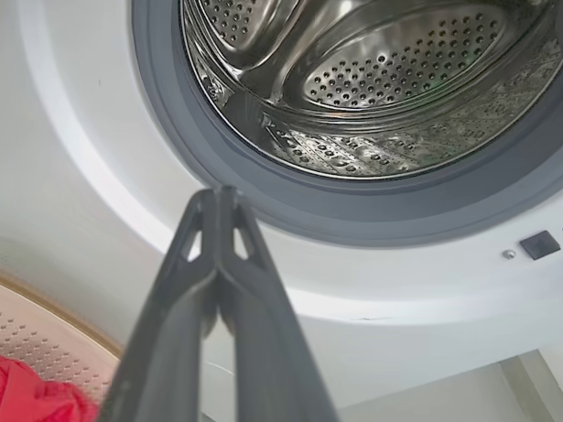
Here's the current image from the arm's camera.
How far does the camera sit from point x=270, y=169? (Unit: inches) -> 16.8 inches
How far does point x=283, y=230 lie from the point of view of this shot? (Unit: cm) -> 41.3 centimetres
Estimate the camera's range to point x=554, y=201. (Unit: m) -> 0.356 metres
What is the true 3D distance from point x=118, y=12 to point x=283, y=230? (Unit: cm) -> 22.6 centimetres
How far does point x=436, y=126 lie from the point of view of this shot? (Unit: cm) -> 70.3 centimetres
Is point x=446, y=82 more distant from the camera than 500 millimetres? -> yes
